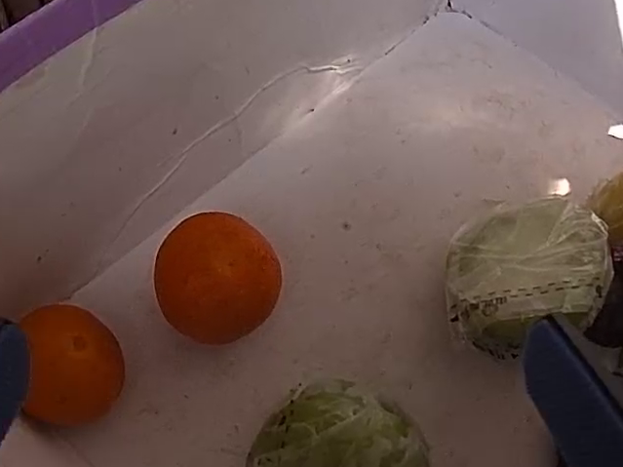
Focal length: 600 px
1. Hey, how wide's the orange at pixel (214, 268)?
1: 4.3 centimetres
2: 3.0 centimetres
1
